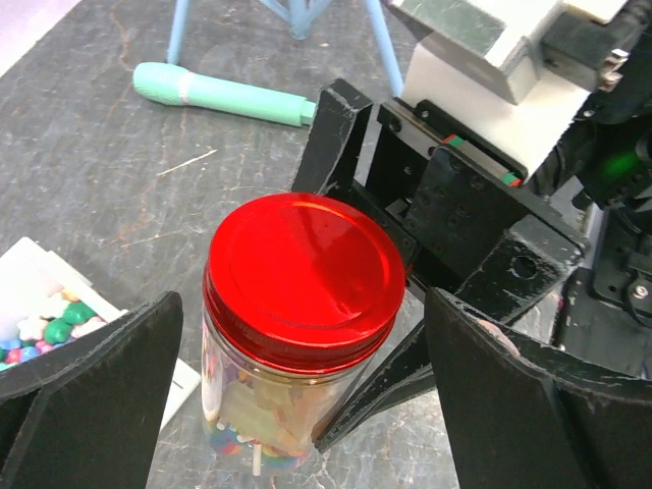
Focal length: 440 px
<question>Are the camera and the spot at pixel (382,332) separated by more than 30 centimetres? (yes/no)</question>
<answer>no</answer>
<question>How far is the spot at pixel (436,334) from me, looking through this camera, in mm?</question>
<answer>~135 millimetres</answer>
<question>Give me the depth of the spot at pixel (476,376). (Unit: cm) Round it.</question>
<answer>~10 centimetres</answer>
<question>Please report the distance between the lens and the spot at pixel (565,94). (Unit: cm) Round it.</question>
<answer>~13 centimetres</answer>
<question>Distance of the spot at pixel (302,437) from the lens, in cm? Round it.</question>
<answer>~17 centimetres</answer>
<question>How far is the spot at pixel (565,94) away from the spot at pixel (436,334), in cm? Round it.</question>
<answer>~8 centimetres</answer>
